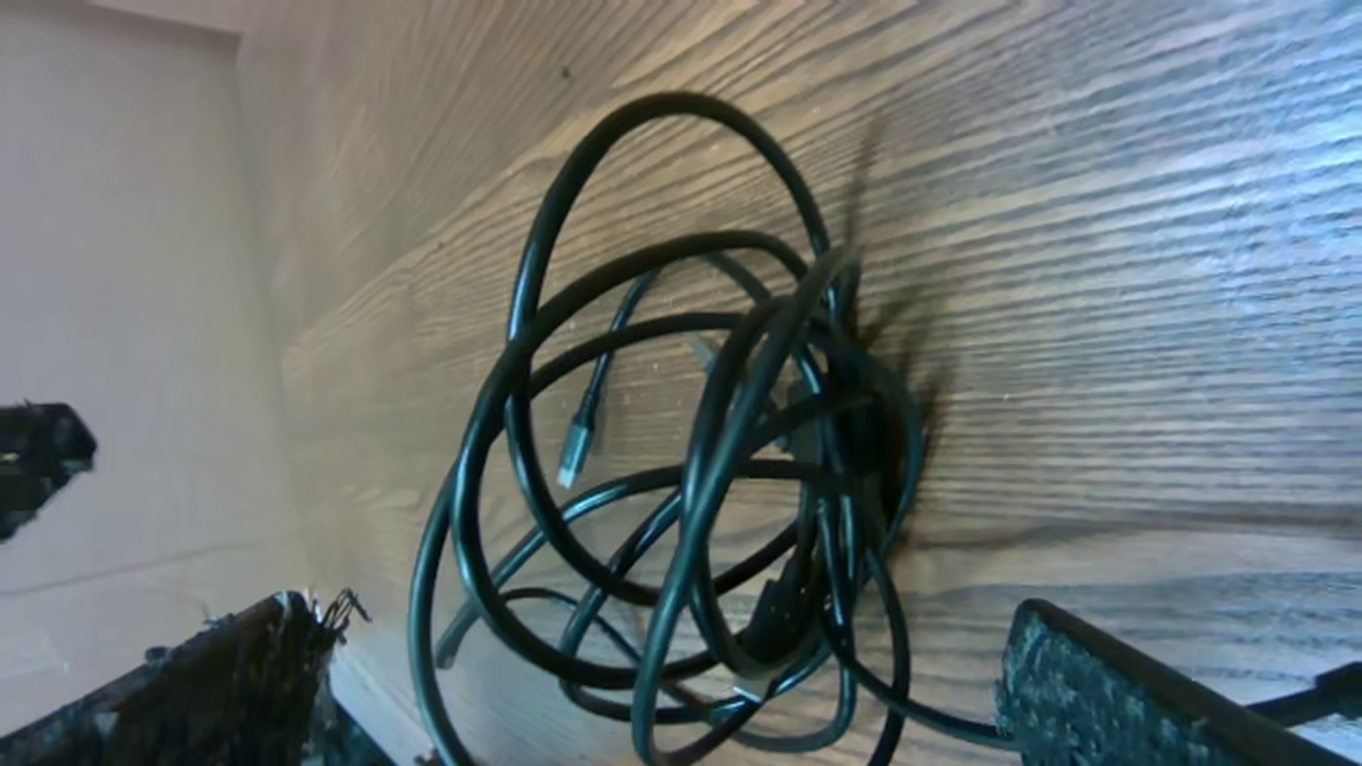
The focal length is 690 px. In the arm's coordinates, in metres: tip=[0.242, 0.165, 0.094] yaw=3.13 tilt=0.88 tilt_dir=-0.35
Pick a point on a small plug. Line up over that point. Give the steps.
Small plug: at (579, 433)
Spot straight below the gripper: (1013, 479)
Gap right in the picture ≈ -0.177 m
Gap up in the picture ≈ -0.022 m (as if seen from straight overhead; perspective puts the point's pixel above the landing spot)
Picture right, in the arm's axes = (cos(yaw), sin(yaw)) = (cos(3.13), sin(3.13)) = (-1.000, 0.012)
Picture up, in the arm's axes = (-sin(yaw), cos(yaw)) = (-0.012, -1.000)
Move = gap right × picture right + gap up × picture up = -0.177 × (-1.000, 0.012) + (-0.022) × (-0.012, -1.000) = (0.177, 0.020) m
Goal = tip + move = (0.242, 0.165) + (0.177, 0.020) = (0.419, 0.185) m
Length of the move = √(0.177² + 0.020²) = 0.178 m
Lined up already (within 0.02 m)? 0.178 ≥ 0.02, so no
